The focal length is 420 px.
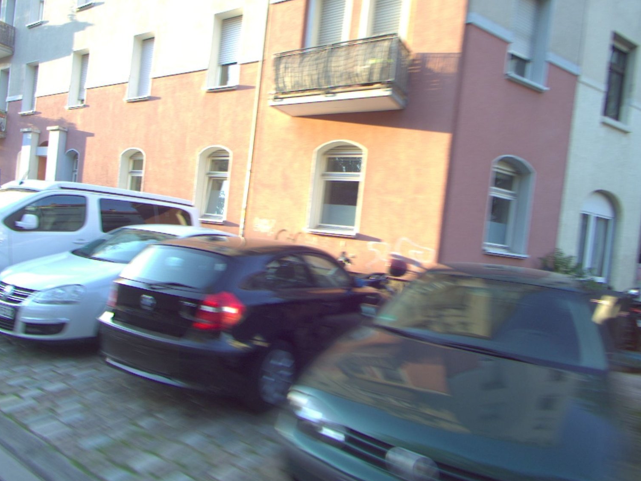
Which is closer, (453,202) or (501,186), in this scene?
(453,202)

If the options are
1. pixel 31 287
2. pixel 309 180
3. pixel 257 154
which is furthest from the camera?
pixel 257 154

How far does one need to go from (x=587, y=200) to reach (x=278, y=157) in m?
7.82

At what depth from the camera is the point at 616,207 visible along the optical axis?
37.0 feet

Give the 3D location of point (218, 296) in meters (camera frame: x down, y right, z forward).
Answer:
(0.41, -0.78, 3.20)

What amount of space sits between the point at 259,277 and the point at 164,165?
10.3m

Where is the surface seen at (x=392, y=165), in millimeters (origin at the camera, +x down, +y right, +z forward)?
(-1463, 1467, 8694)

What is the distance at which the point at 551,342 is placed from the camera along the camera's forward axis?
2.67 m

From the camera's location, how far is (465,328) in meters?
2.81

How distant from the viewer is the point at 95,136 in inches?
576

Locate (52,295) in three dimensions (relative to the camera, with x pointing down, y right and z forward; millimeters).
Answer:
(554, -2806, 4358)

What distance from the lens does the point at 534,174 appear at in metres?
9.33

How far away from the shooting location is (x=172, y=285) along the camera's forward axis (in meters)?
3.35

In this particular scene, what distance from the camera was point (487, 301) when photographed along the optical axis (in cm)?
296

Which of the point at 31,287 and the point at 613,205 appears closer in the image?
the point at 31,287

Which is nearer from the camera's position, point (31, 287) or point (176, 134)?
point (31, 287)

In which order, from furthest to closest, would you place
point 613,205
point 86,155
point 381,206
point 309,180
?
point 86,155 → point 613,205 → point 309,180 → point 381,206

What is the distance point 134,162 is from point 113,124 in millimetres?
1338

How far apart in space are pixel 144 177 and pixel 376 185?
25.9 ft

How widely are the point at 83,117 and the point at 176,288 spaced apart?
14735 mm

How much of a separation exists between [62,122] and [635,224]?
19.1m

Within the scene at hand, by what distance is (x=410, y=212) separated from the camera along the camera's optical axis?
27.7 feet

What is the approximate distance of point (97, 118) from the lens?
48.0 feet
